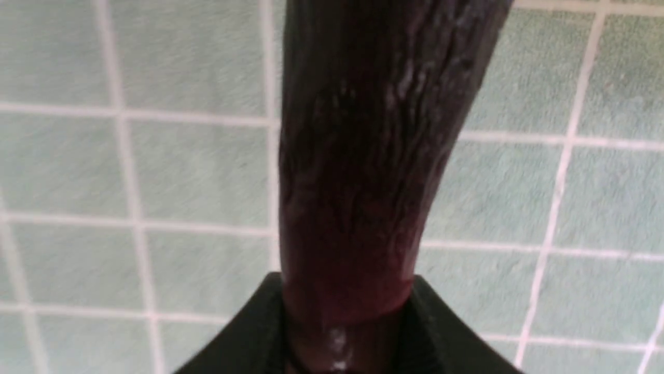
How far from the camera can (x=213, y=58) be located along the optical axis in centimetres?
13.8

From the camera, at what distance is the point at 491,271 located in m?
0.165

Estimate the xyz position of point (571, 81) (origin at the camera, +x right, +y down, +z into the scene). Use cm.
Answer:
(7.0, -3.3, 13.8)

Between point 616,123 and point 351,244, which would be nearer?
point 351,244

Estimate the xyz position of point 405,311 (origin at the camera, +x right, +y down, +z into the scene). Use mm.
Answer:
(15, 25, 99)

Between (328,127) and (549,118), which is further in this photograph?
(549,118)

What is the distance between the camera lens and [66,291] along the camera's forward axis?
0.174 metres

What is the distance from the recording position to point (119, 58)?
0.454 ft

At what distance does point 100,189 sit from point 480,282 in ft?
0.439

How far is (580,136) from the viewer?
145mm

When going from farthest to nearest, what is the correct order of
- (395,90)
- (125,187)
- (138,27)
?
(125,187) > (138,27) > (395,90)

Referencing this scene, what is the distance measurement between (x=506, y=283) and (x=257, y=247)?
8.9cm

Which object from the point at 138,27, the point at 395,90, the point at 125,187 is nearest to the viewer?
the point at 395,90

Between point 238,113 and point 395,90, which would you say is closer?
point 395,90

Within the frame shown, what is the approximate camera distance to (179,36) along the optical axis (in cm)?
13.5

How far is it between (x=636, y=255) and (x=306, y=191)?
14.0cm

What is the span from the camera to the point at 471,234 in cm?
15.9

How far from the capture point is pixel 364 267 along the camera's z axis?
7.8 centimetres

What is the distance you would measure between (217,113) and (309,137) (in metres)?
0.083

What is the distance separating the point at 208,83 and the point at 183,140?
0.021 metres

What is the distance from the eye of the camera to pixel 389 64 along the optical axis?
0.204 ft

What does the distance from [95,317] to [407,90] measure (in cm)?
16.3

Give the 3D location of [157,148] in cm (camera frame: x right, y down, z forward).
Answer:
(-5.6, -1.4, 15.0)
